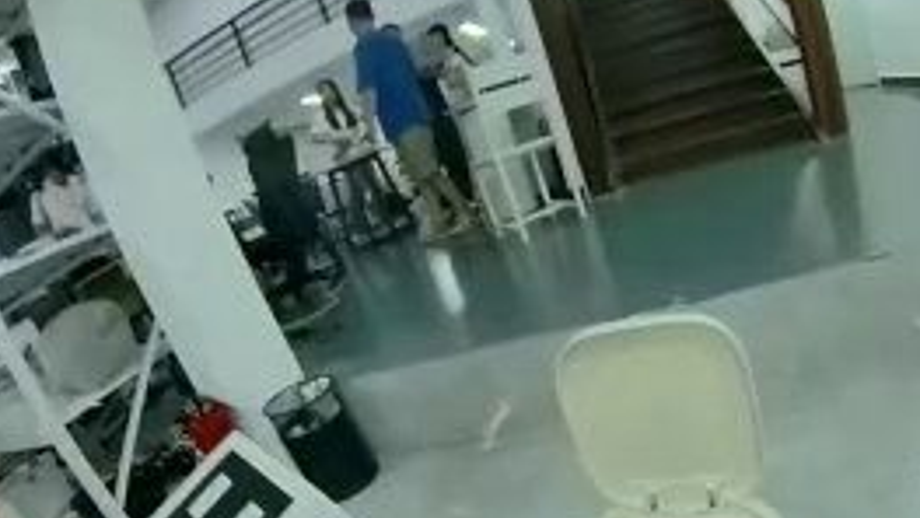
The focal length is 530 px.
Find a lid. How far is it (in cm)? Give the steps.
Position in the image: (659, 393)
Endpoints: (571, 435), (755, 392)
Size in the image = sqrt((755 - 571)^2 + (435 - 392)^2) = 189 px
Real size: about 18.7 cm
Depth = focal length * real size / size in the image = 530 * 18.7 / 189 = 52.4 cm
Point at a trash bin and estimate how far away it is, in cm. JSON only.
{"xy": [323, 442], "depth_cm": 143.5}
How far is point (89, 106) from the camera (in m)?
1.110
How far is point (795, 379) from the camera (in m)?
1.277
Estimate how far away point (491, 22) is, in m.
5.960
